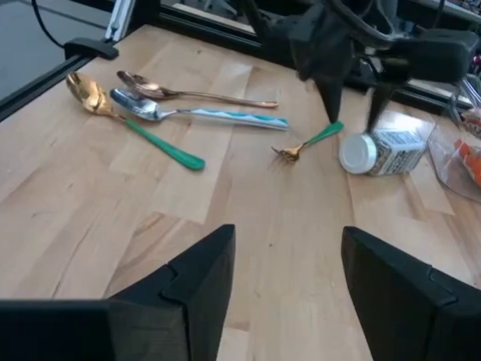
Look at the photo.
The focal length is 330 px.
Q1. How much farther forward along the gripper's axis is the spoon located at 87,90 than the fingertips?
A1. 21.4 centimetres

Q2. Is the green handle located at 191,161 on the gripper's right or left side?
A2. left

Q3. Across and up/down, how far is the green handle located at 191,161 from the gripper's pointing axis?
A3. 7.3 centimetres left, then 2.8 centimetres down

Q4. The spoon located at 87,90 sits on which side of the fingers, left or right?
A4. left

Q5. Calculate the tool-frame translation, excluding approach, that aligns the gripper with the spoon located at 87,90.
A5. 17.4 centimetres left, then 2.9 centimetres up

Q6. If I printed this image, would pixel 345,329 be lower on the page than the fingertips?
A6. yes

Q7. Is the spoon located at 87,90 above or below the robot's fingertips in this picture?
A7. above

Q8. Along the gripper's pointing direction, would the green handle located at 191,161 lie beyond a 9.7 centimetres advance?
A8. yes

